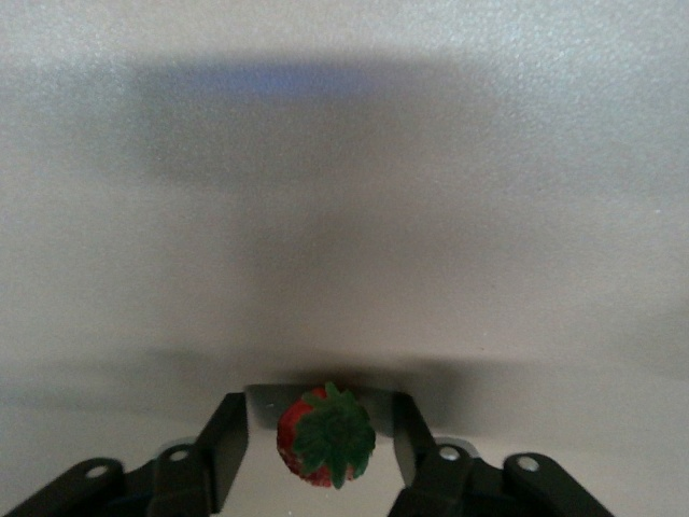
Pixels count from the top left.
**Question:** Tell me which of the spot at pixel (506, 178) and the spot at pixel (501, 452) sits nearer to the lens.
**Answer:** The spot at pixel (506, 178).

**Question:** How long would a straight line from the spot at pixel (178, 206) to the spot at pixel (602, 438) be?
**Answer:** 6.5 in.

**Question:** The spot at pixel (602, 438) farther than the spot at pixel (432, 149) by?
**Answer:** 1.2 in.

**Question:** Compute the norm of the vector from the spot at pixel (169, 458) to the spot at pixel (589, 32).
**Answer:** 6.0 in.

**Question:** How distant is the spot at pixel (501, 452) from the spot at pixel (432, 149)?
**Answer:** 4.5 in.

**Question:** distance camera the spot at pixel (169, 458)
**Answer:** 4.4 in.

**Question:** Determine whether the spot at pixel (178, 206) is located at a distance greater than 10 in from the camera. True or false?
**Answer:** False.

